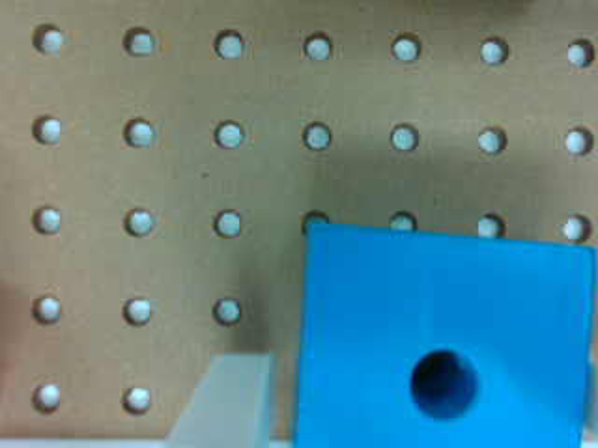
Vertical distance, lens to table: 16.5 centimeters
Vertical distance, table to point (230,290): 0.0 centimeters
